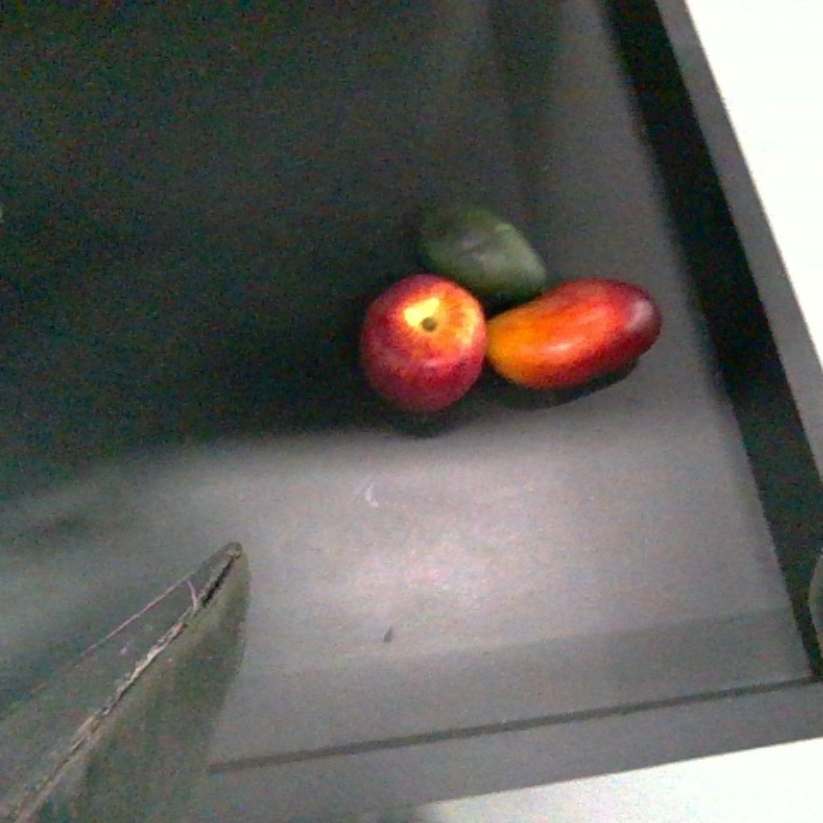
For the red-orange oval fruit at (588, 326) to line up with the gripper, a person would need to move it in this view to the left.
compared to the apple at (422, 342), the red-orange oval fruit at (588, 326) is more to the right in this shot.
